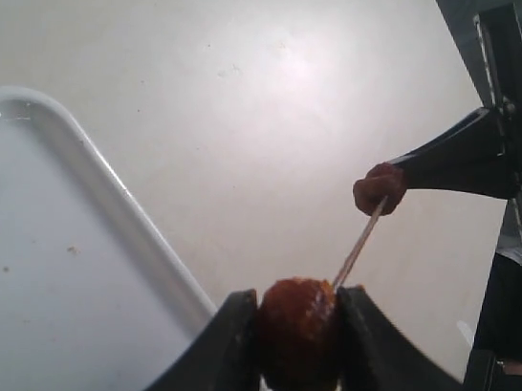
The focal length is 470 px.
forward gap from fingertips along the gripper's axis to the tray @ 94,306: 11.3 centimeters
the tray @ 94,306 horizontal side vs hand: Left
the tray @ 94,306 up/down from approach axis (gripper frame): Down by 6.9 centimeters
